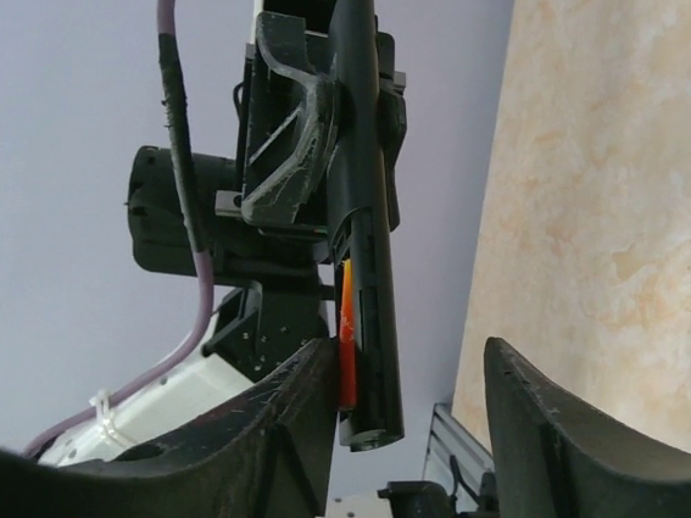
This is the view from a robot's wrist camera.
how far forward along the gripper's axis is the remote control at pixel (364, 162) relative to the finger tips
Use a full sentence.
The gripper's remaining advance to be level with the remote control at pixel (364, 162) is 4.3 cm.
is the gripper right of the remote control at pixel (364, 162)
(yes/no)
yes
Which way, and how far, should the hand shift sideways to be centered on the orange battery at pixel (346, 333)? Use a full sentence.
Measured left/right from the fingertips, the orange battery at pixel (346, 333) sits 1.6 cm left.
